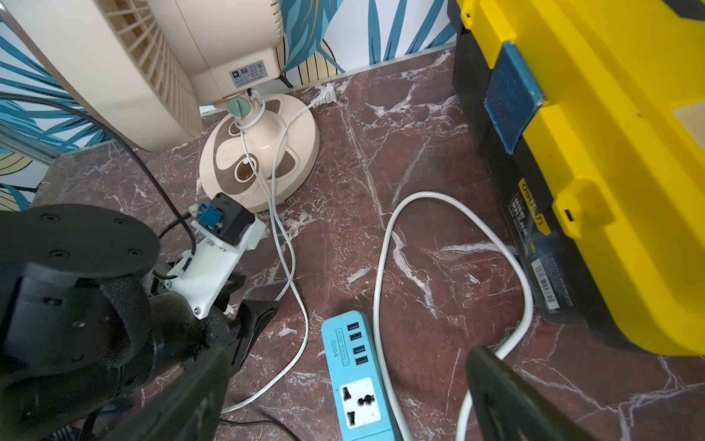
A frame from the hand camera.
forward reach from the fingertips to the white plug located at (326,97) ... 41.3 cm.
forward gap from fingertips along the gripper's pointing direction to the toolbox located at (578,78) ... 10.7 cm.
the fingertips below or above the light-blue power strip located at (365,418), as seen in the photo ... Above.
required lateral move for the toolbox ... Right.
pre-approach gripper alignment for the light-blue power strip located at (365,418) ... 1.8 cm right / 17.9 cm down.
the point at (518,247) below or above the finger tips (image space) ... Above.
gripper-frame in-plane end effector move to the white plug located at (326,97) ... 3.8 cm left / 6.9 cm up.
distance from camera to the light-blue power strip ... 23.7 cm.
